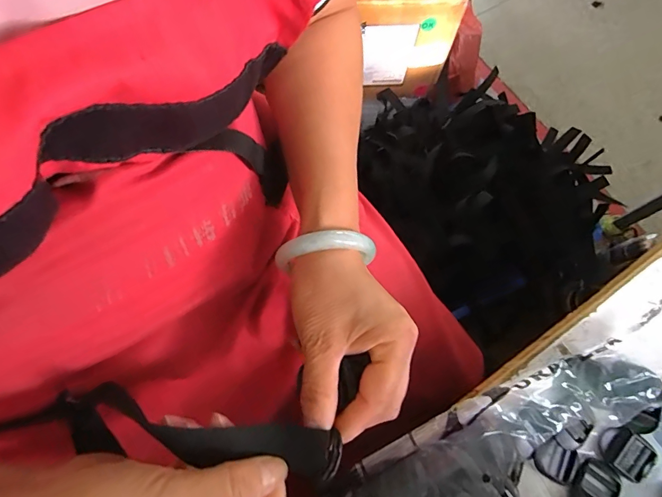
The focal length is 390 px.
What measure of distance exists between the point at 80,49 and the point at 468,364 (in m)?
0.398

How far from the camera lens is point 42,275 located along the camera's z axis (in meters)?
0.204

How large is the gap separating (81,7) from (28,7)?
16 millimetres

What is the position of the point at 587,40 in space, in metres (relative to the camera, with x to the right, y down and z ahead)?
(0.914, -0.740, 1.392)

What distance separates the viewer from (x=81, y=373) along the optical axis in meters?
0.229

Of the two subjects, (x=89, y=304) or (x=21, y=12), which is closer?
(x=21, y=12)

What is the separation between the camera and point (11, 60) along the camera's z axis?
13.6cm

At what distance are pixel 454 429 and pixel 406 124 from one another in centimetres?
68.5

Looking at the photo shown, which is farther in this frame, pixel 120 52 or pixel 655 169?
pixel 655 169

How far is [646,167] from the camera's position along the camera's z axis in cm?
119.2

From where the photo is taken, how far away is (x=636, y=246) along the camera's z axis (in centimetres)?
74.3

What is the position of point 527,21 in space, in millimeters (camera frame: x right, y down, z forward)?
(772, -890, 1538)

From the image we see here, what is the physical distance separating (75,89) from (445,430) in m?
0.298

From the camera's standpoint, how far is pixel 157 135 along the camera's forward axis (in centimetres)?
20.2

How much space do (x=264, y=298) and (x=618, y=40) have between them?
1.664 meters

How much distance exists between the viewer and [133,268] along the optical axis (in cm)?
23.2

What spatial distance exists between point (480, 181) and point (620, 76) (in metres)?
0.962

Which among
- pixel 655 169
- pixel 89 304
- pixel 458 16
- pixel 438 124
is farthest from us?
pixel 655 169

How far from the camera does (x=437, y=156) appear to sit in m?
0.812

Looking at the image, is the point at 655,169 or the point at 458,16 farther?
the point at 655,169

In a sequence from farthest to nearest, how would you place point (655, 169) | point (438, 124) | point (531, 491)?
1. point (655, 169)
2. point (438, 124)
3. point (531, 491)

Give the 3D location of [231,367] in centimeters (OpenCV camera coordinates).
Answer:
(-8.3, 9.9, 33.0)

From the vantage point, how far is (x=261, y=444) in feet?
0.715
